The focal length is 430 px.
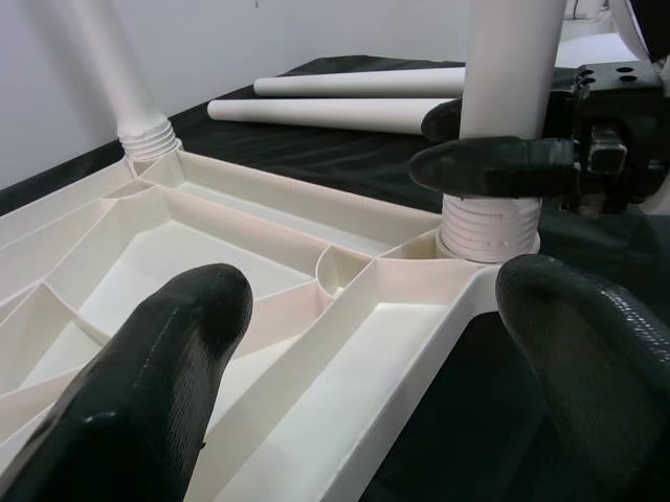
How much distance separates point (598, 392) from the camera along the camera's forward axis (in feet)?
0.227

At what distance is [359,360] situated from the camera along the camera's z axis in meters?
0.212

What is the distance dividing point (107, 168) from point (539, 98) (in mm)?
357

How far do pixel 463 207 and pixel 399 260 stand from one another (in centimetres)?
4.4

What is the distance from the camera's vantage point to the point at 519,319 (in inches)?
3.64

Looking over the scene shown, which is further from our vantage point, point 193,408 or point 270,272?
point 270,272

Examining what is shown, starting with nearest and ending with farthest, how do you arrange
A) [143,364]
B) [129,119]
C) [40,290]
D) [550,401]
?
[143,364]
[550,401]
[40,290]
[129,119]

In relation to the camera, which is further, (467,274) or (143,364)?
(467,274)

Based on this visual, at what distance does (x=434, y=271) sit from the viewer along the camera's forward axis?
0.744ft

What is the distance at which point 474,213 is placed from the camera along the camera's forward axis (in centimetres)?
21.2

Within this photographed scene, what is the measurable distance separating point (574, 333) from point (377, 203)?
0.208 metres

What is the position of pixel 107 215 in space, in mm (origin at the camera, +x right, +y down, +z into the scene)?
(-184, -27, 339)

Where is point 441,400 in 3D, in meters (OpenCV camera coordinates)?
(0.047, 0.069, 0.196)

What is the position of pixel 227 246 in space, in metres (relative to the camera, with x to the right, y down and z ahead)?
(-0.085, -0.003, 0.327)

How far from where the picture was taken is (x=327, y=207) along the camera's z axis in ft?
1.019

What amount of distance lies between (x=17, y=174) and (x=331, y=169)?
0.353 meters

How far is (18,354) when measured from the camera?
0.236 m

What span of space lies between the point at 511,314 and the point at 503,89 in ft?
0.407

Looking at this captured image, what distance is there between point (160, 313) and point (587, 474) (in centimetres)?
7.7

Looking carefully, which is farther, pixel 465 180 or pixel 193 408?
pixel 465 180

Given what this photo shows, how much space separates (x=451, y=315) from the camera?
7.85 inches

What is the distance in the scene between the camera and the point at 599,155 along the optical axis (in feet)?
0.545

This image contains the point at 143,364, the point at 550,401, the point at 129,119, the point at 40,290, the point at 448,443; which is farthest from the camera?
the point at 129,119
